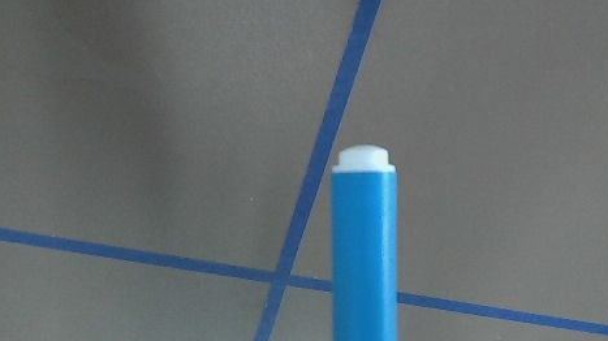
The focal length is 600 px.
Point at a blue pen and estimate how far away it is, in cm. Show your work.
Position in the image: (365, 181)
Edge pixels: (334, 321), (396, 321)
Size in the image = 396 - 334 = 62 px
Physical size ~ 1.3 cm
Depth = focal length * physical size / size in the image = 600 * 1.3 / 62 = 12.6 cm
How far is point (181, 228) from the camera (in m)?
0.364
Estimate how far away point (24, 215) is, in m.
0.354
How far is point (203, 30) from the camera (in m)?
0.295
